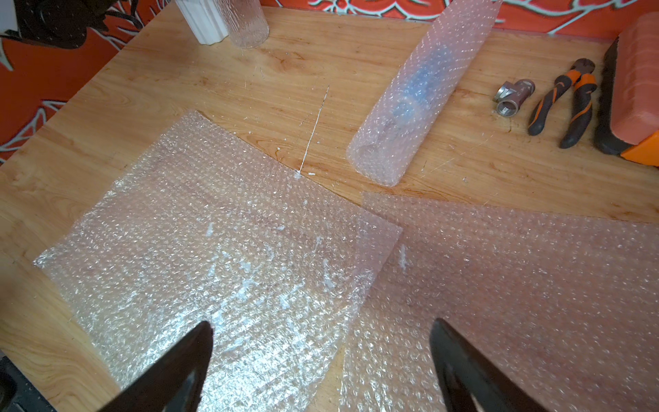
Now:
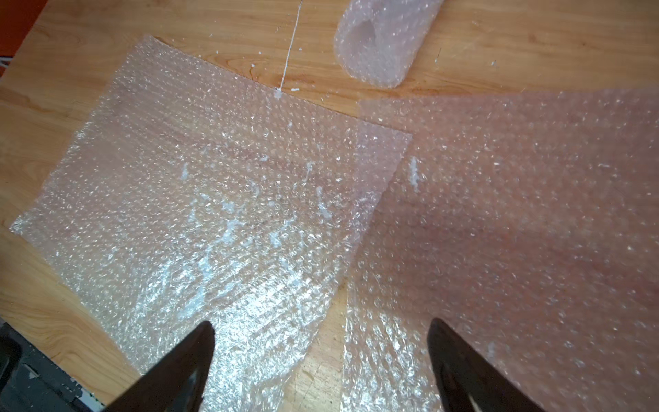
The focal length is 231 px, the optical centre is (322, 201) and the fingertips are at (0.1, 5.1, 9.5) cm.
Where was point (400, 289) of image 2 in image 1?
[388, 359]
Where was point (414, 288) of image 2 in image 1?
[400, 359]
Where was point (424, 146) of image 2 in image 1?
[411, 237]
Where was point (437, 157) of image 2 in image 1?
[421, 248]
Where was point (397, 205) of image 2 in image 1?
[388, 283]
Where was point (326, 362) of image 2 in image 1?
out of view
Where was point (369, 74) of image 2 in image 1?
[371, 173]
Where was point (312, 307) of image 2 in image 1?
[313, 369]
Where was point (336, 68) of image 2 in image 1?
[345, 162]
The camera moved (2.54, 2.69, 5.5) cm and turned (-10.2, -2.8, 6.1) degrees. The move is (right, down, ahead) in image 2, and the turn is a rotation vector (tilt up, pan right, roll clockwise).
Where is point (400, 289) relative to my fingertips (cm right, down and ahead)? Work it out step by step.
Same point in image 1: (388, 359)
Lens distortion: small, but non-square pixels can throw off triangulation
Estimated depth ~ 19.2 cm
Right of the camera ~ 6.5 cm
Down from the camera ~ 6.9 cm
From the fingertips = (right, down, depth) - fingertips = (6.5, 6.9, 19.2) - (0.1, 5.1, 9.5) = (6.4, 1.8, 9.7) cm
Is that point where the fingertips would close? no
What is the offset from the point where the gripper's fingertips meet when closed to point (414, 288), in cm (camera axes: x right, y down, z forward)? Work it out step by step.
Same point in image 1: (400, 359)
Lens distortion: small, but non-square pixels can throw off triangulation
Estimated depth ~ 19.0 cm
Right of the camera ~ 7.6 cm
Down from the camera ~ 6.8 cm
From the fingertips = (right, down, depth) - fingertips = (7.6, 6.8, 19.0) - (0.1, 5.1, 9.5) = (7.5, 1.7, 9.5) cm
Is that point where the fingertips would close? no
